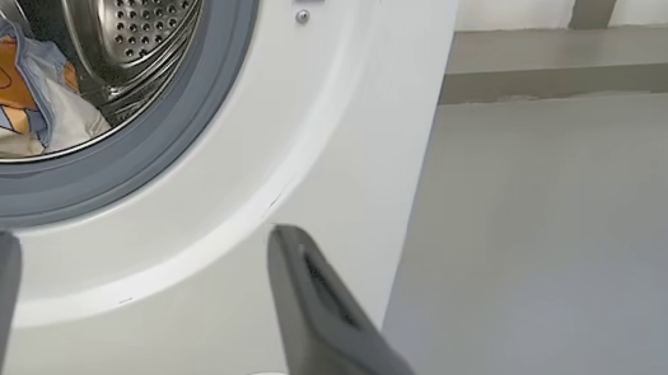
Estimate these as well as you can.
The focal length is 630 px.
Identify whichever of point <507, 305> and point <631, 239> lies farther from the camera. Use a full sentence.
Of point <507, 305> and point <631, 239>, the more remote from the camera is point <631, 239>.
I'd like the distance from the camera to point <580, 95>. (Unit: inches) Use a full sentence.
Measured from the camera, point <580, 95> is 55.3 inches away.
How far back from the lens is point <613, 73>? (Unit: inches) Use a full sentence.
From the viewpoint of this photo, point <613, 73> is 55.1 inches away.
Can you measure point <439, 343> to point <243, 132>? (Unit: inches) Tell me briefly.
Straight-line distance, point <439, 343> to point <243, 132>: 16.7 inches.
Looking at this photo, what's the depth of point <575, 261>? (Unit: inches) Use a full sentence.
From the viewpoint of this photo, point <575, 261> is 35.2 inches away.
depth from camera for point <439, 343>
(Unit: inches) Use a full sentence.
From the look of it, point <439, 343> is 28.8 inches from the camera.
